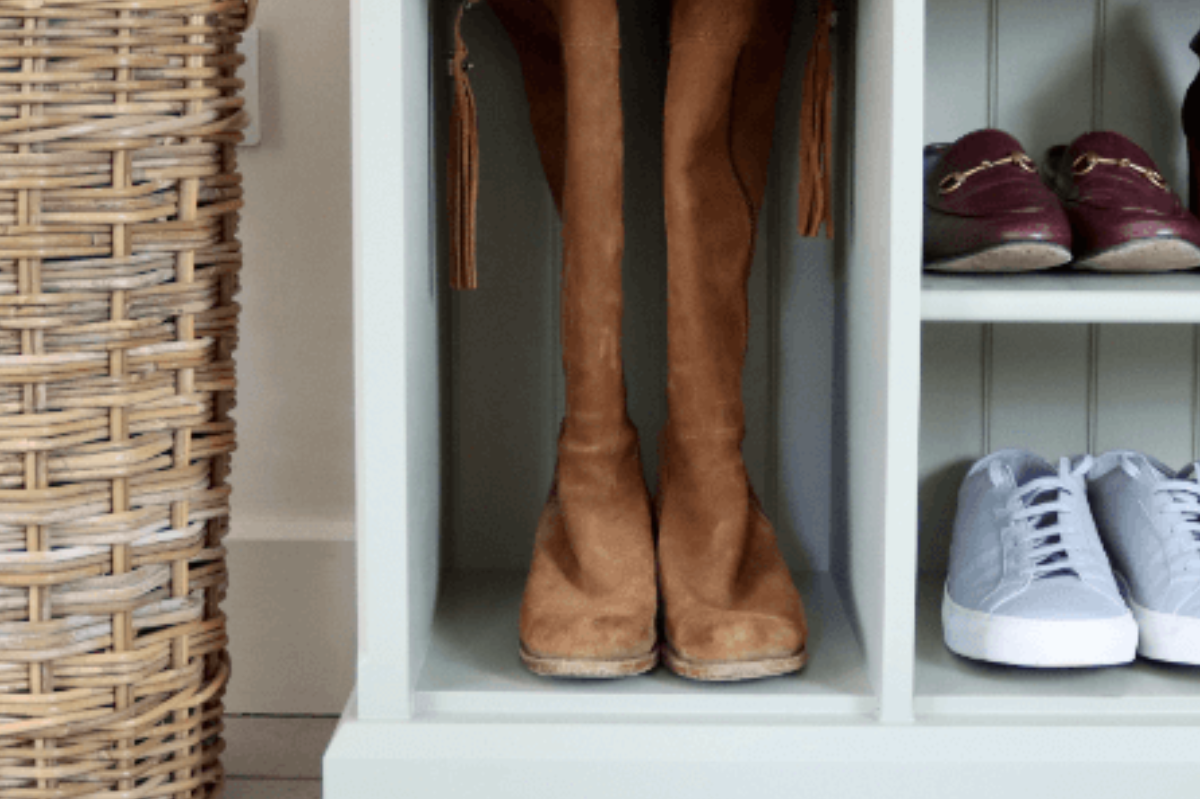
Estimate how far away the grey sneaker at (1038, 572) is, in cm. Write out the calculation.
Edge pixels: (1025, 451), (1025, 666)
Physical size across the line of sight: about 14.5 cm
Apparent size = 666 - 451 = 215 px
Focal length: about 1710 px
Distance = focal length * physical size / apparent size = 1710 * 14.5 / 215 = 115.3 cm
